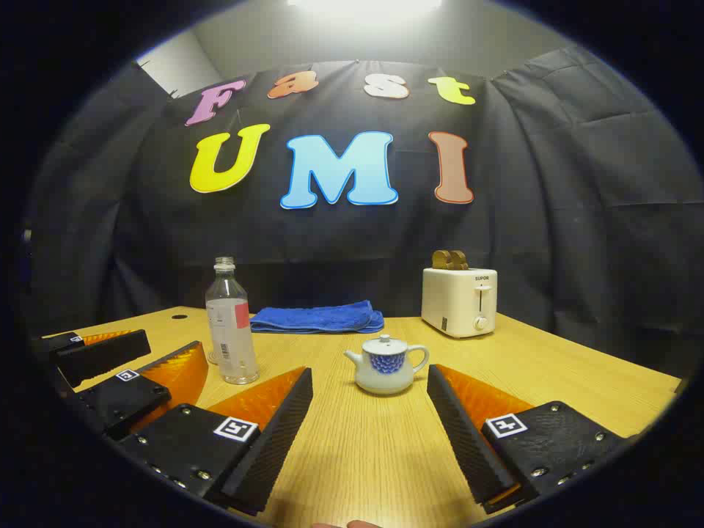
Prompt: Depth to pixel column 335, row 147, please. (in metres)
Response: around 0.661m

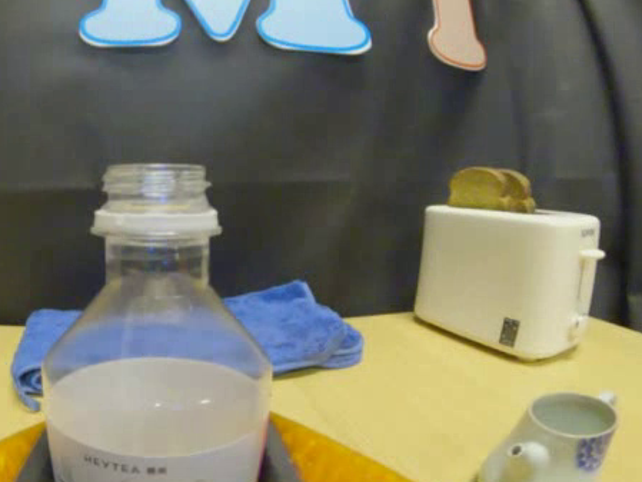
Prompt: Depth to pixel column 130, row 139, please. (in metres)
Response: around 0.497m

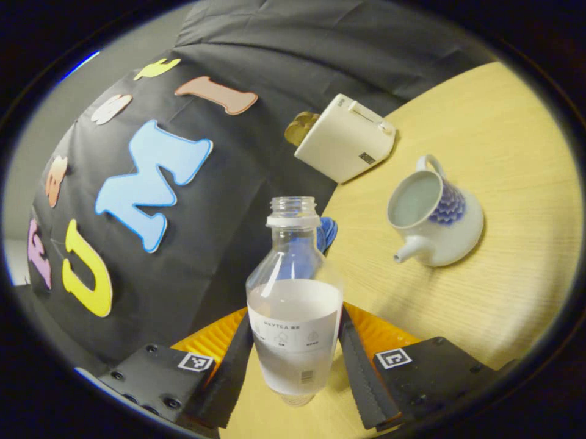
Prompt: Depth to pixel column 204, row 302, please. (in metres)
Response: around 0.482m

